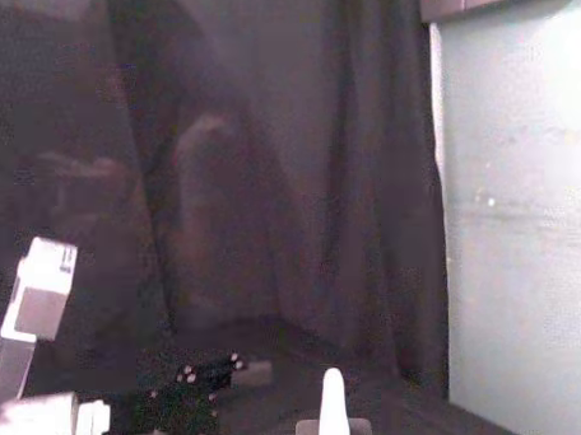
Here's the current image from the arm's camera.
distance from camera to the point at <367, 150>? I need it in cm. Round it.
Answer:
Estimated at 87 cm.
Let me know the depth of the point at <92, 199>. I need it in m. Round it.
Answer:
Its depth is about 0.76 m.
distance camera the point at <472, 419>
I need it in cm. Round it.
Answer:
Roughly 52 cm.
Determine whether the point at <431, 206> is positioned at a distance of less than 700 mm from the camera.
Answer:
no
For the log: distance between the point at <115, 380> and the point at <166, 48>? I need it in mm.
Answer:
~497 mm
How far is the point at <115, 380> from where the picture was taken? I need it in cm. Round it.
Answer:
The point at <115, 380> sits about 72 cm away.
